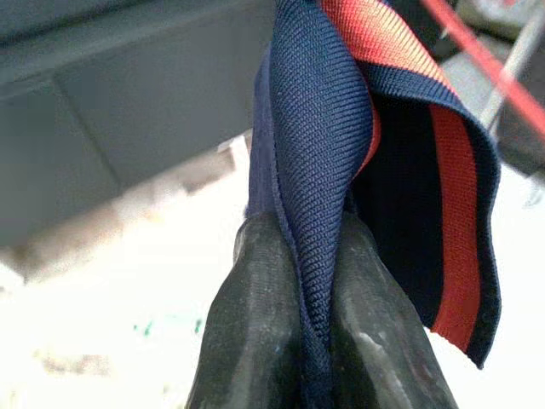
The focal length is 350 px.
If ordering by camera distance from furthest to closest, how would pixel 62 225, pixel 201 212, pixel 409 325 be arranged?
1. pixel 201 212
2. pixel 62 225
3. pixel 409 325

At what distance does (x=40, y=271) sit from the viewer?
2.997 feet

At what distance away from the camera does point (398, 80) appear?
0.067 meters

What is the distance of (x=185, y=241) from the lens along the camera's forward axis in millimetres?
951

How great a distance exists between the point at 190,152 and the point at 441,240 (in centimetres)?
80.1

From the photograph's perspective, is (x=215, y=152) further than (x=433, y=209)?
Yes

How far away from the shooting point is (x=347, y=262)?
64 millimetres

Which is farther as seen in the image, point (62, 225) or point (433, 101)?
point (62, 225)

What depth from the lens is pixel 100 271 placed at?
0.906 meters

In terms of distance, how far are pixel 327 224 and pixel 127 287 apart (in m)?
0.922

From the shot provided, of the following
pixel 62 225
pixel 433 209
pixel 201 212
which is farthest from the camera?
pixel 201 212

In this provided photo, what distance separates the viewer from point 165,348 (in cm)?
77.3

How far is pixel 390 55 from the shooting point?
6.8 centimetres

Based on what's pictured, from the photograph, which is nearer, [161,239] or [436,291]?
[436,291]

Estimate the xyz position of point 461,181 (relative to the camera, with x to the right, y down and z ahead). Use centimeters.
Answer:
(3.9, -0.5, 7.4)

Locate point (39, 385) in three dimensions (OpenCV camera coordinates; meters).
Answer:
(-0.518, 0.393, 0.742)

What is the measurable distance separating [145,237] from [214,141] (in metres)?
0.348

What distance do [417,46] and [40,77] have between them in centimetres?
68.2

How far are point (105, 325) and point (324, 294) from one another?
0.908 m

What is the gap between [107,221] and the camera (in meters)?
1.007

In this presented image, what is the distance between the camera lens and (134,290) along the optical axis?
0.867 m

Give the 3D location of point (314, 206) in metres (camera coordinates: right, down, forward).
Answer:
(0.007, 0.000, 0.064)

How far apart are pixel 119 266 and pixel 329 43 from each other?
966mm
